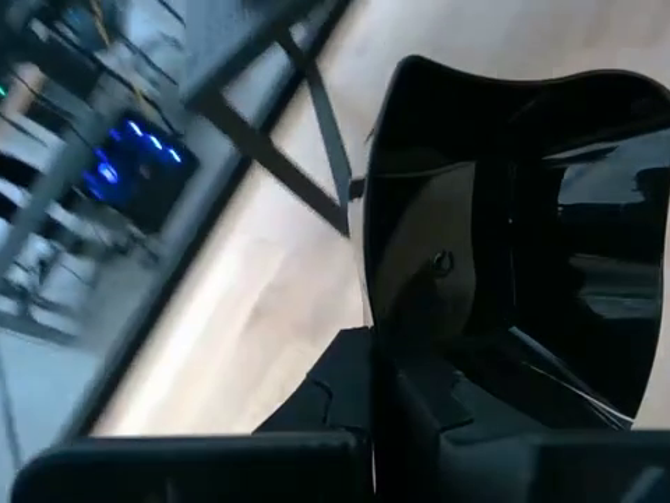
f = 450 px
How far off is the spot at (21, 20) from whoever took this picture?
roughly 219cm
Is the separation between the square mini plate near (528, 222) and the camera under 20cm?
yes
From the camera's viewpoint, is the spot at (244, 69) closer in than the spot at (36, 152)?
yes
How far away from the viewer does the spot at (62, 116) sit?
roughly 225cm
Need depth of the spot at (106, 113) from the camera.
roughly 220cm
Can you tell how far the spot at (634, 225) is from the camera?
roughly 12cm
